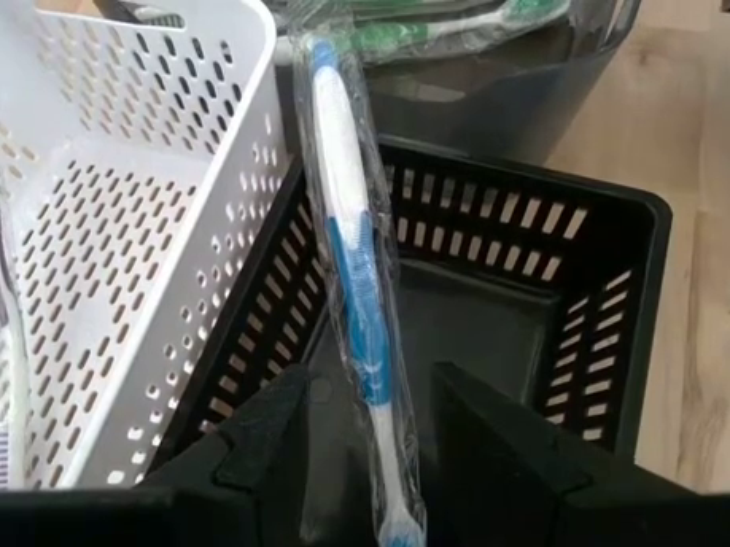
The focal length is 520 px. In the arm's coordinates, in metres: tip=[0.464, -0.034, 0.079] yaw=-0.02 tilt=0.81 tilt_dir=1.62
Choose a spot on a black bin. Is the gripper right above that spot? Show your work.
Black bin: pixel (554, 302)
Going straight down, the gripper lands at: (366, 425)
Error right in the picture ~ 0.071 m
Error up in the picture ~ 0.047 m
Picture right, in the arm's axes = (cos(yaw), sin(yaw)) = (cos(-0.02), sin(-0.02)) = (1.000, -0.020)
Picture up, in the arm's axes = (-sin(yaw), cos(yaw)) = (0.020, 1.000)
Move = error right * picture right + error up * picture up = 0.071 * (1.000, -0.020) + 0.047 * (0.020, 1.000) = (0.072, 0.046) m
New position = tip + move = (0.464, -0.034) + (0.072, 0.046) = (0.536, 0.012) m
Length of the move = sqrt(0.072**2 + 0.046**2) = 0.085 m
Lined up (within 0.02 m)? 0.085 >= 0.02, so no
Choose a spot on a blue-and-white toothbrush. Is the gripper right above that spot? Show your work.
Blue-and-white toothbrush: pixel (347, 223)
Going straight down, the gripper lands at: (366, 425)
Error right in the picture ~ -0.003 m
Error up in the picture ~ 0.057 m
Picture right, in the arm's axes = (cos(yaw), sin(yaw)) = (cos(-0.02), sin(-0.02)) = (1.000, -0.020)
Picture up, in the arm's axes = (-sin(yaw), cos(yaw)) = (0.020, 1.000)
Move = error right * picture right + error up * picture up = -0.003 * (1.000, -0.020) + 0.057 * (0.020, 1.000) = (-0.002, 0.057) m
New position = tip + move = (0.464, -0.034) + (-0.002, 0.057) = (0.462, 0.023) m
Length of the move = sqrt((-0.002)**2 + 0.057**2) = 0.057 m
Lined up (within 0.02 m)? 0.057 >= 0.02, so no
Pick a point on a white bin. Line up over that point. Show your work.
White bin: pixel (124, 175)
Going straight down, the gripper lands at: (366, 425)
Error right in the picture ~ -0.105 m
Error up in the picture ~ 0.122 m
Picture right, in the arm's axes = (cos(yaw), sin(yaw)) = (cos(-0.02), sin(-0.02)) = (1.000, -0.020)
Picture up, in the arm's axes = (-sin(yaw), cos(yaw)) = (0.020, 1.000)
Move = error right * picture right + error up * picture up = -0.105 * (1.000, -0.020) + 0.122 * (0.020, 1.000) = (-0.103, 0.124) m
New position = tip + move = (0.464, -0.034) + (-0.103, 0.124) = (0.361, 0.090) m
Length of the move = sqrt((-0.103)**2 + 0.124**2) = 0.161 m
Lined up to begin with (within 0.02 m)? 0.161 >= 0.02, so no
